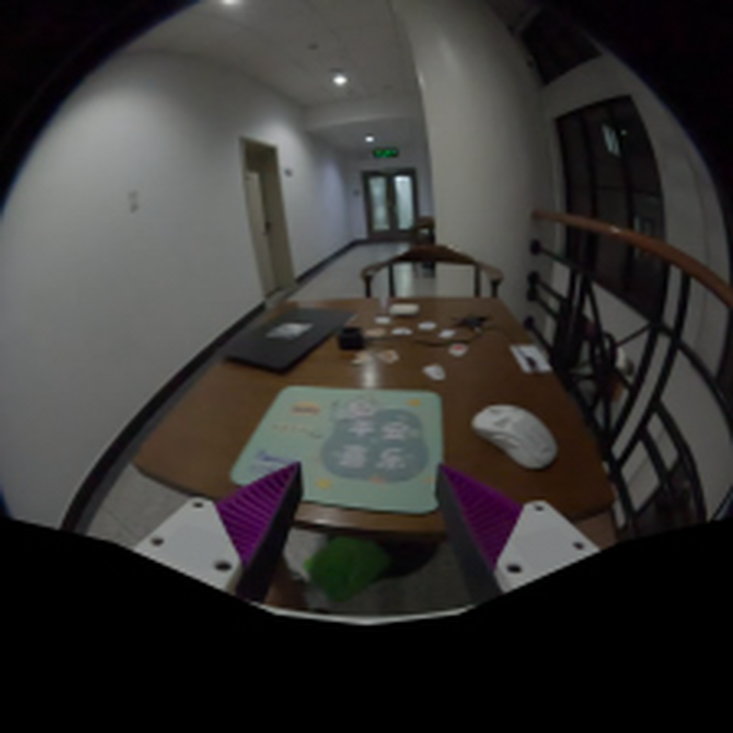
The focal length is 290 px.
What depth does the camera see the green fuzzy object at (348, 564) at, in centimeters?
78.6
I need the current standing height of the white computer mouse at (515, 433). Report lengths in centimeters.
3.8
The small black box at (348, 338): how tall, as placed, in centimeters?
2.9
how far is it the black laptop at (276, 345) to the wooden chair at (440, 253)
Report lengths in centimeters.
110.3
